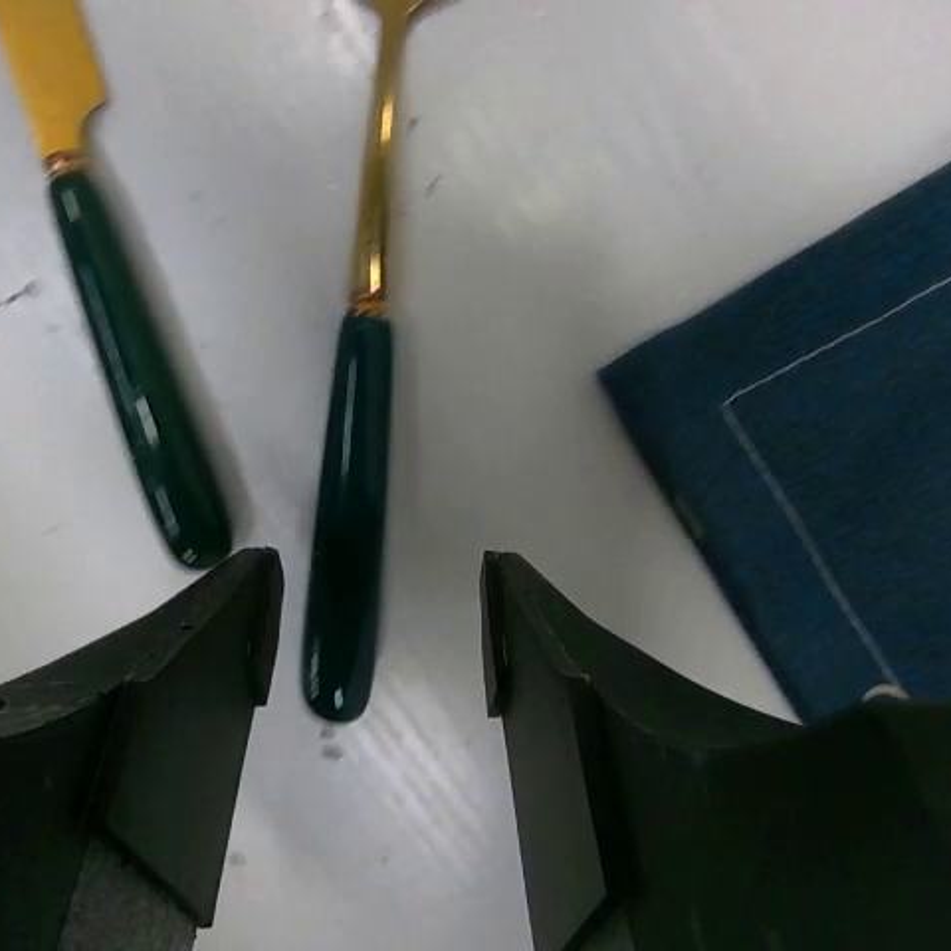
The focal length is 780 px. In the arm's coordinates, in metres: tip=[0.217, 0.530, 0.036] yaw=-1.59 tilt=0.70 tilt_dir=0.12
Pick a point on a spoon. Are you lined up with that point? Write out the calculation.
Spoon: at (343, 589)
Spot straight below the gripper: (382, 560)
Error right in the image ~ -0.007 m
Error up in the image ~ -0.006 m
Image right, in the arm's axes = (cos(yaw), sin(yaw)) = (cos(-1.59), sin(-1.59)) = (-0.019, -1.000)
Image up, in the arm's axes = (-sin(yaw), cos(yaw)) = (1.000, -0.019)
Move = error right * image right + error up * image up = -0.007 * (-0.019, -1.000) + (-0.006) * (1.000, -0.019) = (-0.006, 0.007) m
Target = tip + move = (0.217, 0.530) + (-0.006, 0.007) = (0.211, 0.537) m
Length of the move = sqrt((-0.006)**2 + 0.007**2) = 0.009 m
Lined up (within 0.02 m)? 0.009 < 0.02, so yes
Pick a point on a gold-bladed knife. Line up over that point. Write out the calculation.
Gold-bladed knife: at (44, 38)
Spot straight below the gripper: (382, 560)
Error right in the image ~ -0.065 m
Error up in the image ~ 0.100 m
Image right, in the arm's axes = (cos(yaw), sin(yaw)) = (cos(-1.59), sin(-1.59)) = (-0.019, -1.000)
Image up, in the arm's axes = (-sin(yaw), cos(yaw)) = (1.000, -0.019)
Move = error right * image right + error up * image up = -0.065 * (-0.019, -1.000) + 0.100 * (1.000, -0.019) = (0.101, 0.063) m
Target = tip + move = (0.217, 0.530) + (0.101, 0.063) = (0.318, 0.593) m
Length of the move = sqrt(0.101**2 + 0.063**2) = 0.119 m
Already lined up (within 0.02 m)? 0.119 >= 0.02, so no
